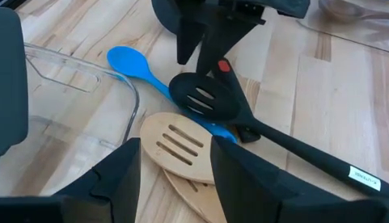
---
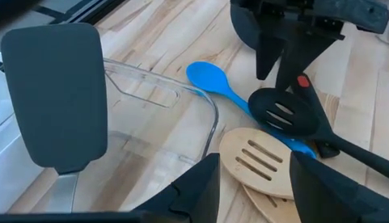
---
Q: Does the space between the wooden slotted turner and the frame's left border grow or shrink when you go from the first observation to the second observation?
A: grow
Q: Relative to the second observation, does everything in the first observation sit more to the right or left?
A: left
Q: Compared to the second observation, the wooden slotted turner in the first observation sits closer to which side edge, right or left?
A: left
